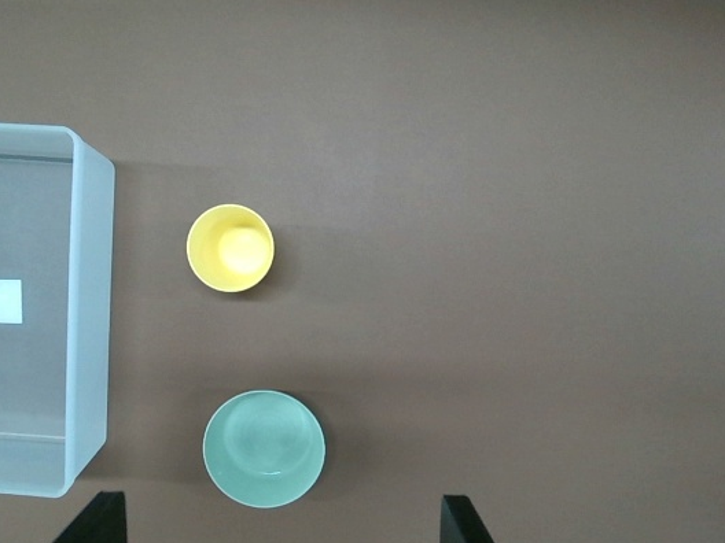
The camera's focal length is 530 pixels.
The true width of the pale green bowl is 123 mm.
